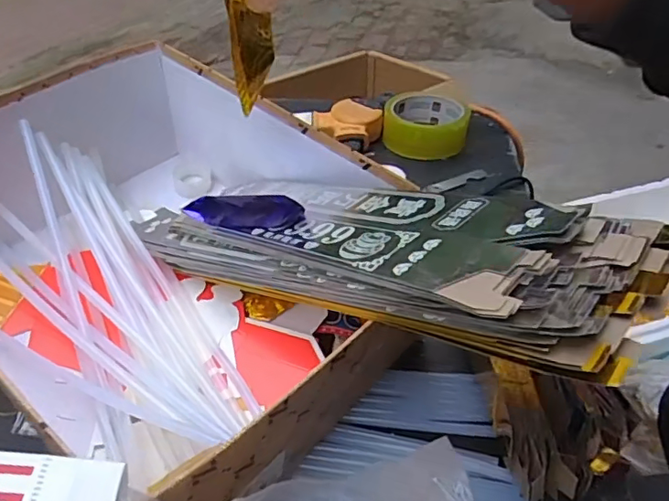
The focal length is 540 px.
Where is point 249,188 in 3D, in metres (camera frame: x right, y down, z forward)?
(-0.070, -0.050, 0.441)

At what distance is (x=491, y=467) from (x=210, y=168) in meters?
0.335

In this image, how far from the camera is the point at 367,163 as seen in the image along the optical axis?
1.198 feet

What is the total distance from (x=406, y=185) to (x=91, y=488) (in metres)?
0.247

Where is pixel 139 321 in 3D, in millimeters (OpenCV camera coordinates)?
(-131, 48, 357)

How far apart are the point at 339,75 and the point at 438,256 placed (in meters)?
1.167

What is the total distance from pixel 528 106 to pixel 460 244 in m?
1.719

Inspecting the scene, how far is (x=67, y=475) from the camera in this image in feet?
0.616

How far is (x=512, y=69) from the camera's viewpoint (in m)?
1.968

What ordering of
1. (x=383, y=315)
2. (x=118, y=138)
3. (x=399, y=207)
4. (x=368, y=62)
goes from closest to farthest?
1. (x=383, y=315)
2. (x=399, y=207)
3. (x=118, y=138)
4. (x=368, y=62)

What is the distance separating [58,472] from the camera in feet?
0.617

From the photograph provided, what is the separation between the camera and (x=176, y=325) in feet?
1.194

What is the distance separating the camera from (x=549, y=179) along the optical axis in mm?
1468

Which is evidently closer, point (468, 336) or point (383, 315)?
point (468, 336)

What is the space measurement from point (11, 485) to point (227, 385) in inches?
6.36

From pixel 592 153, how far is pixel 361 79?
2.210ft

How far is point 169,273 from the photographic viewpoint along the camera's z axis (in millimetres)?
393

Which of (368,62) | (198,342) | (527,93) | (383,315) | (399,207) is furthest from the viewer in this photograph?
(527,93)

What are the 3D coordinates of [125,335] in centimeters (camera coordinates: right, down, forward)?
(-13.6, 5.6, 34.7)

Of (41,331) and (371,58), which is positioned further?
(371,58)

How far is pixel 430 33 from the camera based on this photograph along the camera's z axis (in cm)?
243.3

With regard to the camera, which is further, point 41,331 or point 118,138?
point 118,138

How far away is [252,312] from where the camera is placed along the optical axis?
1.248ft
